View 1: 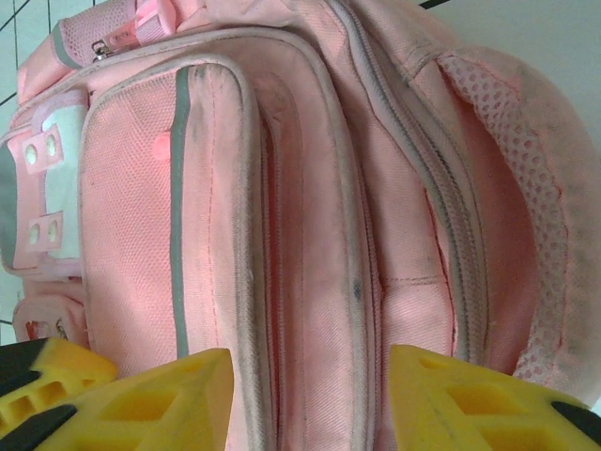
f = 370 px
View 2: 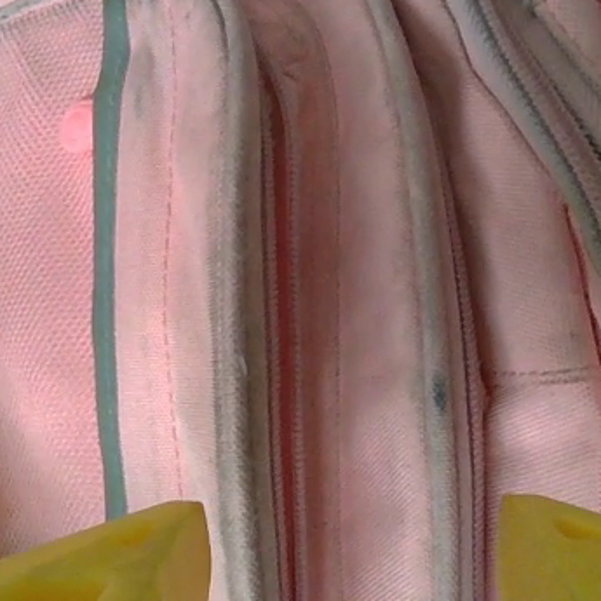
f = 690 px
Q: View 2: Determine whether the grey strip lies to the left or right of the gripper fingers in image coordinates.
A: left
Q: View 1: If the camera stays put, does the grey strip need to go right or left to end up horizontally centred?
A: right
